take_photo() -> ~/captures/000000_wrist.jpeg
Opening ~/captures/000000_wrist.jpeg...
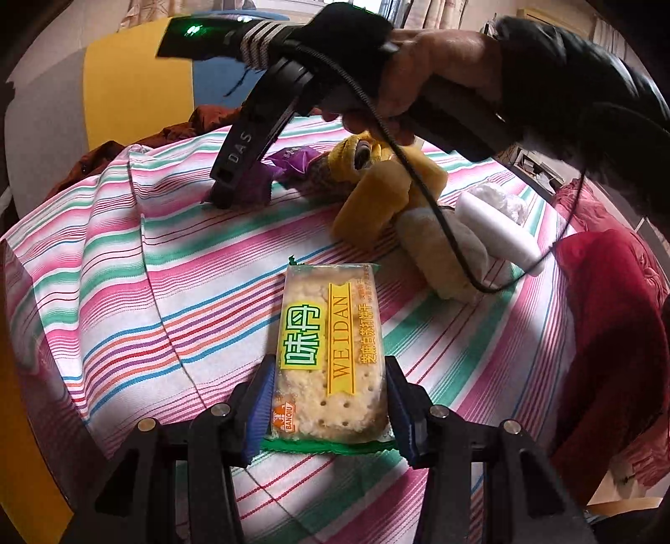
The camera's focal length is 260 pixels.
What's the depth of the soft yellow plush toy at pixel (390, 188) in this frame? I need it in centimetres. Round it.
The camera is 16 centimetres from the soft yellow plush toy at pixel (390, 188).
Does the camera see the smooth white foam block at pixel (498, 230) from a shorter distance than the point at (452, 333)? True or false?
False
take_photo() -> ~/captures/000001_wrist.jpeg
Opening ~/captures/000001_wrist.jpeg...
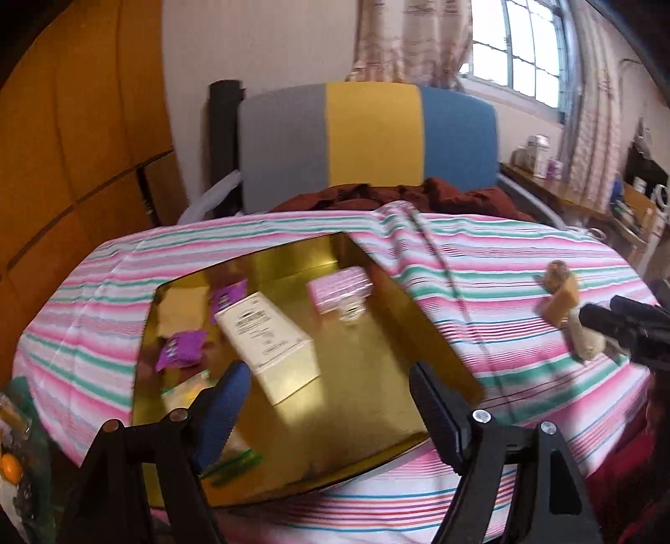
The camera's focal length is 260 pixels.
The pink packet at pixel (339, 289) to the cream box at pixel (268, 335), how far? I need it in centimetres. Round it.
My estimate is 10 centimetres.
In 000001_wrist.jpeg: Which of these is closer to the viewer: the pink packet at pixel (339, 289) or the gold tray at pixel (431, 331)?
the gold tray
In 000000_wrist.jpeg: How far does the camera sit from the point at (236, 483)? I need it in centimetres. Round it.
Somewhere near 8 centimetres.
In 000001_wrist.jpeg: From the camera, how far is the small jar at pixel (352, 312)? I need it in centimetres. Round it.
Around 29 centimetres.
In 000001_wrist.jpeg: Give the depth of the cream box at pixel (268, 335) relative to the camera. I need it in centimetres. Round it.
The cream box at pixel (268, 335) sits about 21 centimetres away.
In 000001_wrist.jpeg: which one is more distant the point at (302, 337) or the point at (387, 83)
The point at (387, 83) is further.
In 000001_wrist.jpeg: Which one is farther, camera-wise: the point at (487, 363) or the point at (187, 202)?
I think the point at (187, 202).
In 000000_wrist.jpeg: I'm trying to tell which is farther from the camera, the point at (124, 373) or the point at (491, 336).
The point at (491, 336), it's more distant.
